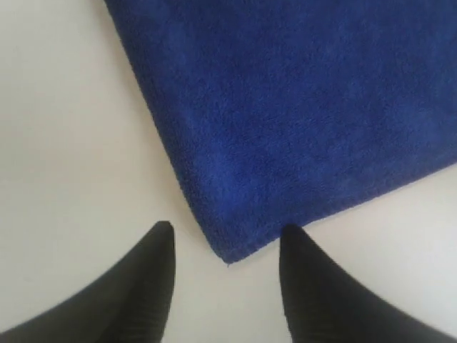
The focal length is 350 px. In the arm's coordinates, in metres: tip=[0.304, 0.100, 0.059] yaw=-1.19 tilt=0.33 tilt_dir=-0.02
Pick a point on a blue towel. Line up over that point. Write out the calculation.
Blue towel: at (297, 110)
Going straight down, the gripper lands at: (212, 219)
Error right in the image ≈ 0.042 m
Error up in the image ≈ 0.053 m
Image right, in the arm's axes = (cos(yaw), sin(yaw)) = (cos(-1.19), sin(-1.19)) = (0.372, -0.928)
Image up, in the arm's axes = (-sin(yaw), cos(yaw)) = (0.928, 0.372)
Move = error right × image right + error up × image up = 0.042 × (0.372, -0.928) + 0.053 × (0.928, 0.372) = (0.065, -0.019) m
Target = tip + move = (0.304, 0.100) + (0.065, -0.019) = (0.369, 0.081) m
Distance to move = √(0.065² + (-0.019)²) = 0.068 m
Lined up before the move (within 0.02 m)? 0.068 ≥ 0.02, so no
